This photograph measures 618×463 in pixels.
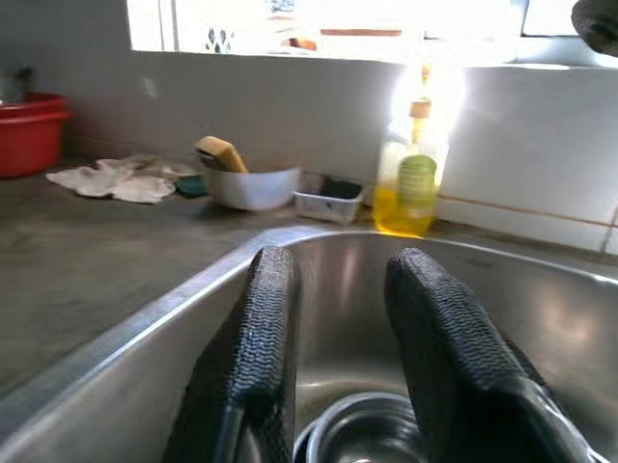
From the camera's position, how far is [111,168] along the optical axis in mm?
642

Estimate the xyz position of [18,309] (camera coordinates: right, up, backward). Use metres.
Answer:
(-0.215, -0.061, -0.290)

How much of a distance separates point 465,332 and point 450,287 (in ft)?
0.042

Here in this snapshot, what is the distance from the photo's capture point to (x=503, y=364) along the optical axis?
60 millimetres

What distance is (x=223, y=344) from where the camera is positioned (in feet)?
0.211

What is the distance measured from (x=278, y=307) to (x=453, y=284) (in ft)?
0.115

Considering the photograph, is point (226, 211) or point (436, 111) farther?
point (226, 211)

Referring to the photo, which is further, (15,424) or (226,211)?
(226,211)

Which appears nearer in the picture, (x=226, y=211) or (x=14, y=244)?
(x=14, y=244)

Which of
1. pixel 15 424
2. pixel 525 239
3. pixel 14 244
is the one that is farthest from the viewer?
pixel 525 239

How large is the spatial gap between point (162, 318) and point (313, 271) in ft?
0.605

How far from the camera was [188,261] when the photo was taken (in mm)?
371

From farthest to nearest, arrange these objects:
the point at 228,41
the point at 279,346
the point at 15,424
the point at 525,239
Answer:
1. the point at 228,41
2. the point at 525,239
3. the point at 15,424
4. the point at 279,346

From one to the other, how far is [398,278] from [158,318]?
23.8 centimetres

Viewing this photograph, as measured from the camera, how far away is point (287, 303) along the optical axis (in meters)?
0.073

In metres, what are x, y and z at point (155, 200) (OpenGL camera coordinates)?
(-0.206, 0.035, -0.525)

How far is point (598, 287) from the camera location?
1.268 feet

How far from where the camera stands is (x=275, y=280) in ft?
0.256

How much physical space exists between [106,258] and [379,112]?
13.69 inches

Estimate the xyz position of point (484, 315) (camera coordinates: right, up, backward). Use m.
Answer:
(0.031, -0.016, -0.069)

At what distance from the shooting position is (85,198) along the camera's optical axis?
1.741ft

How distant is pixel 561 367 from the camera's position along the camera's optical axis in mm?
415

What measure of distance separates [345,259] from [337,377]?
13.3cm
